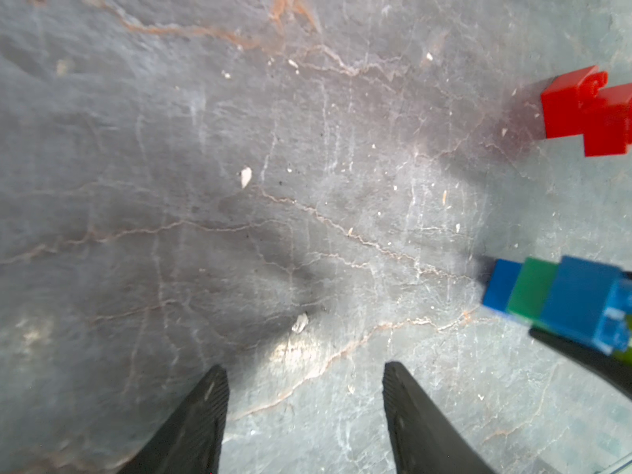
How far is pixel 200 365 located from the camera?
0.092 meters

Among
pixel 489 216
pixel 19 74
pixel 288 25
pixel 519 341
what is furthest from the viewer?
pixel 519 341

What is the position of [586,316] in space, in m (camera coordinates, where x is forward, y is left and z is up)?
(0.134, -0.128, -0.035)

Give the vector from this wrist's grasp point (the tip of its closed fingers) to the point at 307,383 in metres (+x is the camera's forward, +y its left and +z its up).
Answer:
(0.021, -0.001, -0.011)

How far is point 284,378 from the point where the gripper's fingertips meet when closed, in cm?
1.8

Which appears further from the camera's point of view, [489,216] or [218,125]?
[489,216]

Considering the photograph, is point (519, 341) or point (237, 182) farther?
point (519, 341)

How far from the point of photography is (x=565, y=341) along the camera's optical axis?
15.0 centimetres

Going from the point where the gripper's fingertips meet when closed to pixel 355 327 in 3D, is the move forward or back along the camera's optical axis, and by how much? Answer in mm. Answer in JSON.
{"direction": "forward", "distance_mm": 31}

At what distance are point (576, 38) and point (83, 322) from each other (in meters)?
0.337

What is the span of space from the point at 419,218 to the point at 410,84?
0.200 feet

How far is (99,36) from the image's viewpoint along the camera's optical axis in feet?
0.220

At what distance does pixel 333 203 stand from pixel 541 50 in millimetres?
190

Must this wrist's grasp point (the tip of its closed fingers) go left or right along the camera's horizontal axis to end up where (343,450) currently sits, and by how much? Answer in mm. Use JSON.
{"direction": "right", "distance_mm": 19}

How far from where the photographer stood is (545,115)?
0.193 metres

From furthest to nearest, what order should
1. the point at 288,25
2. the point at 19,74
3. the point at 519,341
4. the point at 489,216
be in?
1. the point at 519,341
2. the point at 489,216
3. the point at 288,25
4. the point at 19,74

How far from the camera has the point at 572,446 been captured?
0.319 meters

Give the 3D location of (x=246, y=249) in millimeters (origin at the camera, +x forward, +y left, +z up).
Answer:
(96, 26, -4)

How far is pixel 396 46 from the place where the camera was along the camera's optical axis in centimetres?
11.9

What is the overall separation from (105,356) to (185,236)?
0.041 m

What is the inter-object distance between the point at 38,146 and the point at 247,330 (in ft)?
0.262

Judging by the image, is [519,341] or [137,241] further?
[519,341]

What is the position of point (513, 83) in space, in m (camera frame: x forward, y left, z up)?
(0.170, -0.123, 0.090)

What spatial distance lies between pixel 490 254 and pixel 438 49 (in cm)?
12.1

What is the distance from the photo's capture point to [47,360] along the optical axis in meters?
0.070

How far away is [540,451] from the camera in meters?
0.270

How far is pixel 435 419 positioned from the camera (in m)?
0.070
